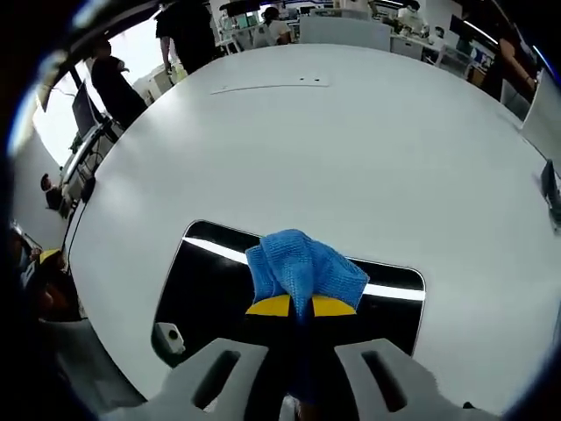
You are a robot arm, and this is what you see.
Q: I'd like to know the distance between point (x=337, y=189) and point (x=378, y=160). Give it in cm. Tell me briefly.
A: distance from point (x=337, y=189) to point (x=378, y=160) is roughly 7.0 cm
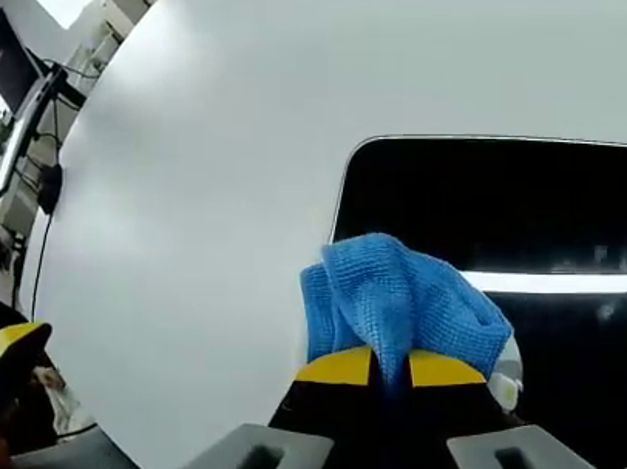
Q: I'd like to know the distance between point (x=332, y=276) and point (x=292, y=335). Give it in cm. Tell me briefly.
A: distance from point (x=332, y=276) to point (x=292, y=335) is roughly 6.2 cm
